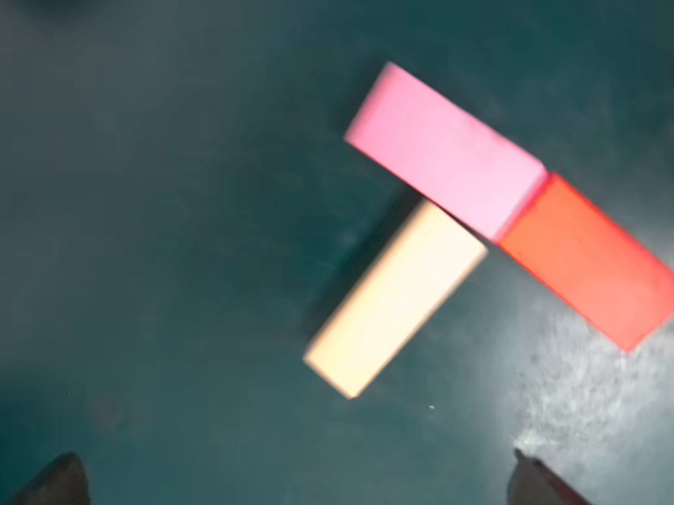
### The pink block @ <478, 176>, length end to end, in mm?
approximately 62 millimetres

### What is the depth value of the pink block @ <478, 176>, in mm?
approximately 144 millimetres

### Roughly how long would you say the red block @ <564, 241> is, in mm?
approximately 56 millimetres

